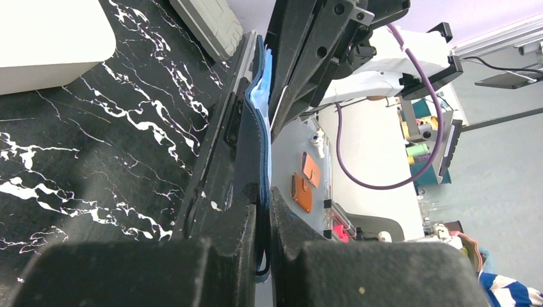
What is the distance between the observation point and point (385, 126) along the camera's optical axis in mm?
2861

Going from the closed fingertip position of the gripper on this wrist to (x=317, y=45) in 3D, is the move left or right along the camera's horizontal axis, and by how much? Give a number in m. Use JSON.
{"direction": "right", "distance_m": 0.042}

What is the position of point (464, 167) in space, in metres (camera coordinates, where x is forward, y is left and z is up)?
(2.472, -1.789, -0.105)

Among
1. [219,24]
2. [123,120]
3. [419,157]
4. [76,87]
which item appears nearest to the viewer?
[76,87]

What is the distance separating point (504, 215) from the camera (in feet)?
7.145

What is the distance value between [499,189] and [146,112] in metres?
2.854

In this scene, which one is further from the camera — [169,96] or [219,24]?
[219,24]

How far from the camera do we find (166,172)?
0.406m

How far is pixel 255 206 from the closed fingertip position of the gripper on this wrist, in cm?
4.3

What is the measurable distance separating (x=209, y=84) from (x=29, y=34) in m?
0.336

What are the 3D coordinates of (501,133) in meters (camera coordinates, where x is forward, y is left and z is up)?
(2.479, -2.134, 0.202)

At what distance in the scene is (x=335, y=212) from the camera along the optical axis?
0.938m

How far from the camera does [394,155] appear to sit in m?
2.648

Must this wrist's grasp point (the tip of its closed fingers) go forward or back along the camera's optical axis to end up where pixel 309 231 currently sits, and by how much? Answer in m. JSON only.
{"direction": "back", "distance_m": 0.067}

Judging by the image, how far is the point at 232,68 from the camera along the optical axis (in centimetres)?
63.5

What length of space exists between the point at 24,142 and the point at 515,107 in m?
3.418

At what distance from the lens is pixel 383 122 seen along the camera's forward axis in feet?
9.515

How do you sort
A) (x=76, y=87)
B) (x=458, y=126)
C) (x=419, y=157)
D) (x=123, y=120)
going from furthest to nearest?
(x=419, y=157) > (x=458, y=126) > (x=123, y=120) > (x=76, y=87)

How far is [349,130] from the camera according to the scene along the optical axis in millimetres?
3057

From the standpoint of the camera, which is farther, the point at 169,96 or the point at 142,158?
the point at 169,96

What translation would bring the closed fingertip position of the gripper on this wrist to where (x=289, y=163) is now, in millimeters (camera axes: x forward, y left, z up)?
(614, -65, -2)

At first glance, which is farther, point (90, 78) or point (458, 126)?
point (458, 126)

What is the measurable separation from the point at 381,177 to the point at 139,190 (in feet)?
8.343

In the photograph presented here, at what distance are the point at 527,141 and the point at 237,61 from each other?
2.881m

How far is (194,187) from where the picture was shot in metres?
0.447

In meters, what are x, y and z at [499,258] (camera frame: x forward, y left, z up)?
(2.063, -1.761, -0.774)

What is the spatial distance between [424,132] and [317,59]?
823mm
